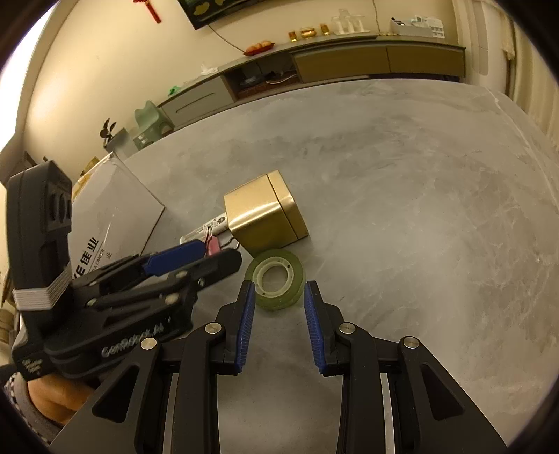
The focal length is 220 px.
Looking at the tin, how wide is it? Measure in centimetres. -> I'd put it at 5.1 cm.
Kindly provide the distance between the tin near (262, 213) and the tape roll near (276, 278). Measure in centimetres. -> It comes to 5.5 cm.
